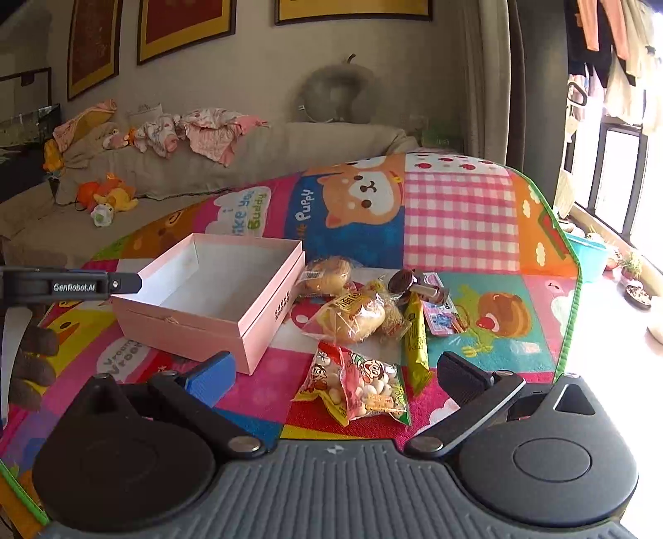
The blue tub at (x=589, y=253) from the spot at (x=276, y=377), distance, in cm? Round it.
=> Approximately 119 cm
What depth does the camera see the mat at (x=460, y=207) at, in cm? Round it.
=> Approximately 47 cm
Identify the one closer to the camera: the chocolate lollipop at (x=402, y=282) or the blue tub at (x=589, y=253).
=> The chocolate lollipop
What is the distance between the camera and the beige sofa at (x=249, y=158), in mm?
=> Approximately 1148 mm
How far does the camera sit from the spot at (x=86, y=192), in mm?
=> Approximately 1169 mm
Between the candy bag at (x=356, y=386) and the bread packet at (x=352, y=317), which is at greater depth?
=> The bread packet
